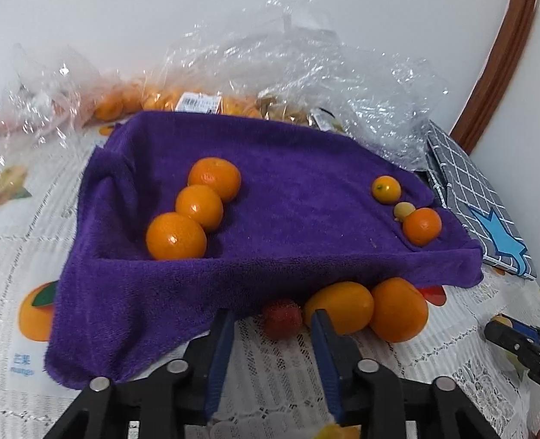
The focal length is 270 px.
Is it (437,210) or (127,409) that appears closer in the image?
(127,409)

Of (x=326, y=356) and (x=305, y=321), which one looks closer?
(x=326, y=356)

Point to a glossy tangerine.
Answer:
(399, 309)

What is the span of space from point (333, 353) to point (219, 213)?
116mm

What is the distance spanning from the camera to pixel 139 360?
0.329 ft

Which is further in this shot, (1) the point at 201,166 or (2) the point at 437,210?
(2) the point at 437,210

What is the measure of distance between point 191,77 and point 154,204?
24.3 cm

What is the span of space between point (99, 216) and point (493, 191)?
64.5 centimetres

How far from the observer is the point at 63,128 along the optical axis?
0.214 meters

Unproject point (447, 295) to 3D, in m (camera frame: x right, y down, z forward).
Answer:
(0.169, 0.068, 0.203)

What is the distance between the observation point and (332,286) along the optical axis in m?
0.144

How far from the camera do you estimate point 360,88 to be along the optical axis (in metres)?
0.348

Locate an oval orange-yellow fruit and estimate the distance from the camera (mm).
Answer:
[339, 307], 134 mm

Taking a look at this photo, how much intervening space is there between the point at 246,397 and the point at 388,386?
2.98 inches

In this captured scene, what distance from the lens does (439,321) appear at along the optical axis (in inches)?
6.92

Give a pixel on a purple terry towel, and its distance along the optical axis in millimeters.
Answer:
(298, 208), 228 millimeters

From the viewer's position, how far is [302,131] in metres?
0.308

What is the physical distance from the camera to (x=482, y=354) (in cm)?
15.5

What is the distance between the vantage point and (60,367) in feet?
0.253

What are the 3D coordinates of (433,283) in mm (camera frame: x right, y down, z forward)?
(148, 54, 202)

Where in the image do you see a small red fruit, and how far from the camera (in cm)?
(283, 319), 12.8 cm
